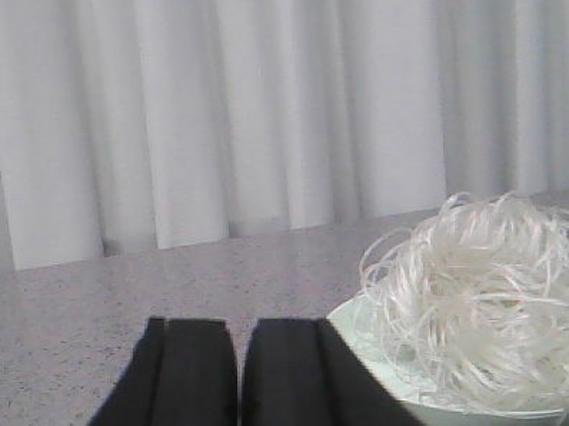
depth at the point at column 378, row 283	42.2cm.
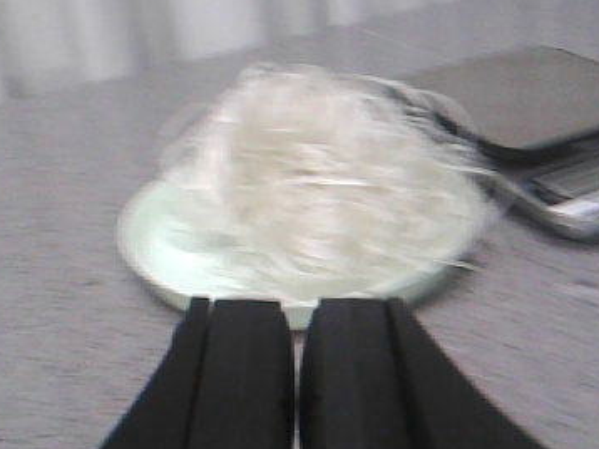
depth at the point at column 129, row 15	75.3cm.
